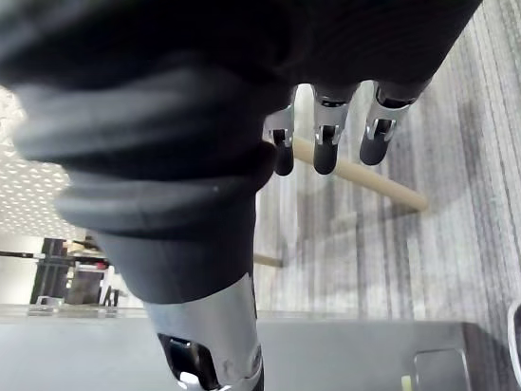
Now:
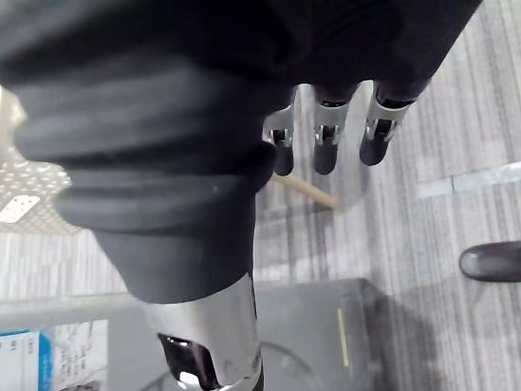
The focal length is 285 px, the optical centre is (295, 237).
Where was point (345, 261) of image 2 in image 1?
[441, 291]
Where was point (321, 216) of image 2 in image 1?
[402, 223]
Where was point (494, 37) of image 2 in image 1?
out of view
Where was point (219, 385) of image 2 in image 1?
on the gripper
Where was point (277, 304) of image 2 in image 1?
hidden
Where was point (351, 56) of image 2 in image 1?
on the gripper
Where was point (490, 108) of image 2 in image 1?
out of view
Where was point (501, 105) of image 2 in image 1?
out of view
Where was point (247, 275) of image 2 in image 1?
on the gripper
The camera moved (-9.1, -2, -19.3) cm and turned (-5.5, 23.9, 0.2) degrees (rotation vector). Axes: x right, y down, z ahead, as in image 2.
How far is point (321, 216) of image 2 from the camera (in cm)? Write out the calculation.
Same point in image 1: (402, 223)
Lens distortion: small
Without the rotation = (402, 223) rotated by (5.5, -23.9, -0.2) degrees = (279, 197)
Parallax in x = 279 − 321 = -42 px
Pixels from centre = 279 − 295 = -16 px
Depth = (focal length × move right − pixels from centre × move ahead) ÷ parallax = (285 × (-9.1) − (-16) × (-19.3)) ÷ (-42) = (-2593.5 − 308.8) ÷ (-42) = -2902.3 ÷ (-42) = 69.1 cm
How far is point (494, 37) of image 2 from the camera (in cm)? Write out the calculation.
Same point in image 1: out of view, so can't triangulate
Depth ≈ 53.2 cm
